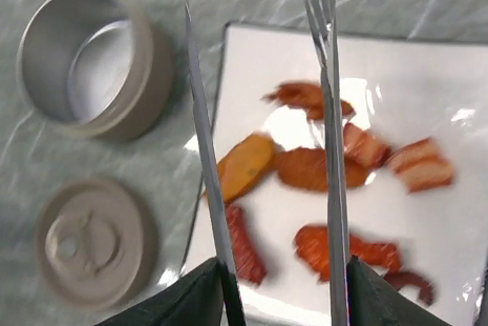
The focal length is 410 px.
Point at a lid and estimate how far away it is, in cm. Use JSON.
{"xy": [97, 230], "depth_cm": 34.6}
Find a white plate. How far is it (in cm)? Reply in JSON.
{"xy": [451, 93], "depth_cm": 27.4}
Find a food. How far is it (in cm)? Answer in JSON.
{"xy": [302, 166], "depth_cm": 29.2}
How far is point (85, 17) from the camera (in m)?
0.343
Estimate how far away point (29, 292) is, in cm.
38.4
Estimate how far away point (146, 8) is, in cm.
36.2
